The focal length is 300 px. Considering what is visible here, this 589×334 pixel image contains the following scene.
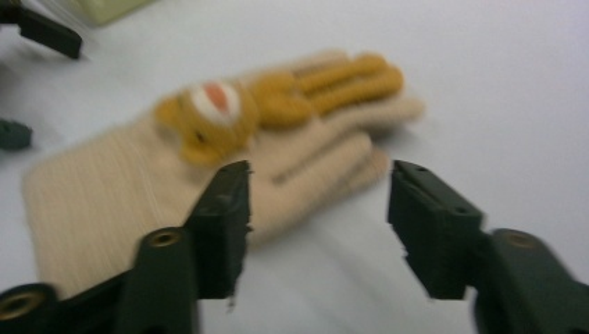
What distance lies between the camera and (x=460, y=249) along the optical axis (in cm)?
7.0

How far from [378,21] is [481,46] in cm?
8.2

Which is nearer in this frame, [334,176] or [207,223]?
[207,223]

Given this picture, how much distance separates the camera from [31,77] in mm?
243

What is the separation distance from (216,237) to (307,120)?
0.106 metres

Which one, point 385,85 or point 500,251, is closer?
point 500,251

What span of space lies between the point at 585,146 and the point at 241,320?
20.9cm

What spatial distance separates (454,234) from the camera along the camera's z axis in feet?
0.227

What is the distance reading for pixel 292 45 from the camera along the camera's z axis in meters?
0.243

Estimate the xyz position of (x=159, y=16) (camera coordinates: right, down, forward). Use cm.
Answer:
(-12.7, -14.2, 28.3)

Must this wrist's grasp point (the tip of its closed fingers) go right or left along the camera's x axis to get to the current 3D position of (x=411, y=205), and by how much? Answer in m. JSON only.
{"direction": "right", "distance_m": 0.023}

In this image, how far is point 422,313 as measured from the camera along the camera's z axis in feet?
0.429

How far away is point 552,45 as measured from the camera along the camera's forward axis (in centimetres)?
22.1

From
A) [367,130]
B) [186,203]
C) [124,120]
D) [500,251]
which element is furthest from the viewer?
[124,120]

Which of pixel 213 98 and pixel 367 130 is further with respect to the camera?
pixel 367 130

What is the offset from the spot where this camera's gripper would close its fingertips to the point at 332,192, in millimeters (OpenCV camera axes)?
(11, 7, 47)

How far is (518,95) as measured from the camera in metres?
0.196

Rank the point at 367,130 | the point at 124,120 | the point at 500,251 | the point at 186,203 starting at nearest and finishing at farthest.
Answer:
1. the point at 500,251
2. the point at 186,203
3. the point at 367,130
4. the point at 124,120

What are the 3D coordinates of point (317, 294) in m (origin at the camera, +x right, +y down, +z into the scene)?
(0.011, 0.059, 0.139)

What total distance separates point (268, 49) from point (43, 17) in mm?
173

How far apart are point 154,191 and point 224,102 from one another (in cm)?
6.1

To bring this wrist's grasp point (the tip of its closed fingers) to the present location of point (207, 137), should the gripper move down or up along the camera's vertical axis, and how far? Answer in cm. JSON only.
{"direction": "up", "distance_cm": 2.1}

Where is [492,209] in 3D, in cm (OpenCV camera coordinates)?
(10.2, 2.2, 15.5)

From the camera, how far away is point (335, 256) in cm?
14.7

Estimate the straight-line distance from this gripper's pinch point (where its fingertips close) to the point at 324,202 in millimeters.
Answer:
49

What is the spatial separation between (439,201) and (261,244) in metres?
0.098

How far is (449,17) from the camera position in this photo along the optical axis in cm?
25.1
